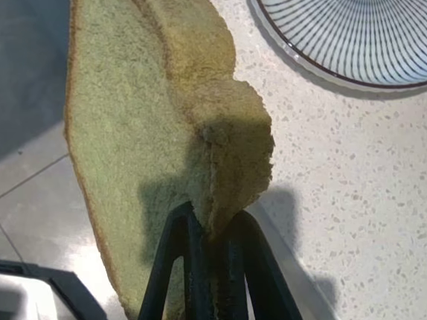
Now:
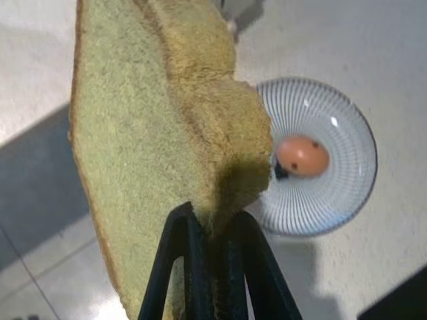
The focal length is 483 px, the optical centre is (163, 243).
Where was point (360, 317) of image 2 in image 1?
out of view
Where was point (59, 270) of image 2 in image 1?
[17, 194]
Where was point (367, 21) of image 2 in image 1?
out of view
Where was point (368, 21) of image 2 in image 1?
out of view
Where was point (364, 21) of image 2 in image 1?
out of view
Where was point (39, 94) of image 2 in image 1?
out of view
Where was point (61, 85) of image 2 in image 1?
out of view
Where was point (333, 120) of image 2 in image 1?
out of view
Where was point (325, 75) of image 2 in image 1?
out of view
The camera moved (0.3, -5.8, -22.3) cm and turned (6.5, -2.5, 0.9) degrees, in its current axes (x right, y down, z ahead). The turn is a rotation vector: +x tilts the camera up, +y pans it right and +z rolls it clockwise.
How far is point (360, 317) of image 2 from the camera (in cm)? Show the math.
Same point in image 1: out of view, so can't triangulate
Depth by eye ~ 54.5 cm
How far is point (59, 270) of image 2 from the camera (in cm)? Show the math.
Same point in image 1: (17, 194)
Lens distortion: small
With the camera's turn undone = (17, 194) rotated by (-6.5, 2.5, -0.9) degrees = (40, 251)
Parallax in x = 40 - 59 = -19 px
Pixels from centre = 40 - 163 = -123 px
Depth = (focal length * move right - pixels from centre * move ahead) / parallax = (483 * 0.3 - (-123) * (-22.3)) / (-19) = (144.9 - 2742.9) / (-19) = -2598 / (-19) = 136.7 cm
